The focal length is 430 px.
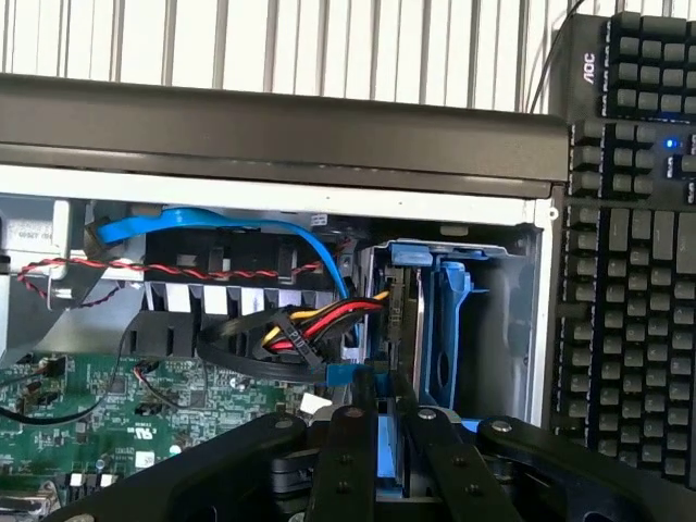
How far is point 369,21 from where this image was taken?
1.131ft

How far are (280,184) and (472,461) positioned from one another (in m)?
0.120

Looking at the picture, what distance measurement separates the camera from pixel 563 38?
33.3cm

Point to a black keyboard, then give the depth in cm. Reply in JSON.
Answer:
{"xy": [642, 272], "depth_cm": 32.1}

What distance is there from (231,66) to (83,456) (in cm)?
31.7

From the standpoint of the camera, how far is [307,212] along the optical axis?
16.8 centimetres

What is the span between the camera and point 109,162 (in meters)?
0.163

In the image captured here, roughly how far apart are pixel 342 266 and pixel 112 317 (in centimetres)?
19.9

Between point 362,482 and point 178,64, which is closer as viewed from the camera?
point 362,482

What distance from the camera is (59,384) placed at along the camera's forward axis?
1.020 ft

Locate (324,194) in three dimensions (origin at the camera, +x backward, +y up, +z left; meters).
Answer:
(-0.167, 0.028, 0.009)

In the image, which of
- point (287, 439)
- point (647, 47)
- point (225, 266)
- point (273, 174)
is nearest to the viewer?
point (287, 439)

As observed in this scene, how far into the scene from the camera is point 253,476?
93 mm

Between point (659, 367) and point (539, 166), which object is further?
point (659, 367)

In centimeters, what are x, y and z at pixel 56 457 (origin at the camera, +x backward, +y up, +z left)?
(-31.2, -14.1, 21.5)

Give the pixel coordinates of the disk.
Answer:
(389, 457)

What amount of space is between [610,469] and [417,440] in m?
0.039

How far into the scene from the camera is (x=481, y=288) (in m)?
0.222

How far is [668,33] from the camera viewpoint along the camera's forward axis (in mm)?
317

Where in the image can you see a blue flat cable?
[187,219]
